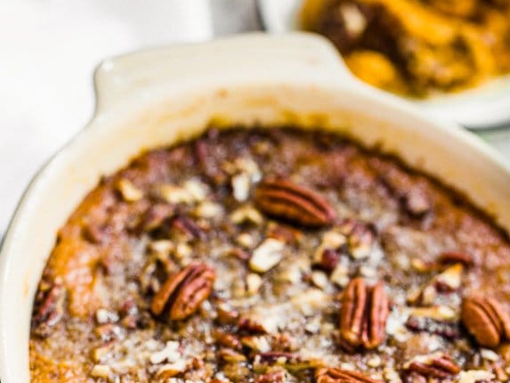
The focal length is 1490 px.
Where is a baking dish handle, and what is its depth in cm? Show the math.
Pixel: (217, 65)
Edges: (94, 77), (336, 52)
Size in the image = √((336 - 94)² + (77 - 52)²) = 243 px
Real size ≈ 9.1 cm
Distance from the camera = focal length × real size / size in the image = 1490 × 9.1 / 243 = 55.8 cm
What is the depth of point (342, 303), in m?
0.531
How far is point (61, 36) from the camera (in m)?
0.617
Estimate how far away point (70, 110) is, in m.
0.604
